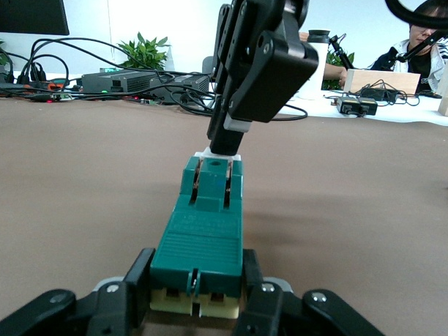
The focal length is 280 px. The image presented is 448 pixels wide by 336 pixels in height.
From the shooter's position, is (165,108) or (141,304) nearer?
(141,304)

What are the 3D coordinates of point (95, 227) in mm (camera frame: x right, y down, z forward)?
(-94, 44, 207)

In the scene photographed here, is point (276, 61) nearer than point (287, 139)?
Yes

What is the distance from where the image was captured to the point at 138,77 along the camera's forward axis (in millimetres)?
765

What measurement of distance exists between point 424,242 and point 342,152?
208 mm

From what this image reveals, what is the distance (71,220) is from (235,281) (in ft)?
0.481

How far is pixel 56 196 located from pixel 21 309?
0.163 metres

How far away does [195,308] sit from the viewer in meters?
0.139

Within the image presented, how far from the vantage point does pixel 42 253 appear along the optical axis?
0.585 feet

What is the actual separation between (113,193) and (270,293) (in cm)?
18.7

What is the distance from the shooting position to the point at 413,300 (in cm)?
15.8

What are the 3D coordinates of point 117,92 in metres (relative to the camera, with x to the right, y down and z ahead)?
(-0.266, -0.188, 0.703)

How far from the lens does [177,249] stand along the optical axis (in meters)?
0.142

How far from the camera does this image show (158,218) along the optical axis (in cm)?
22.2

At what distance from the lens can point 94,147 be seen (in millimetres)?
370

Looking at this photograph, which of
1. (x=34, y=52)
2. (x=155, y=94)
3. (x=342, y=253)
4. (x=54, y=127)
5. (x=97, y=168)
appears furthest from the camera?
(x=34, y=52)

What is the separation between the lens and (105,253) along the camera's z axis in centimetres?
18.1
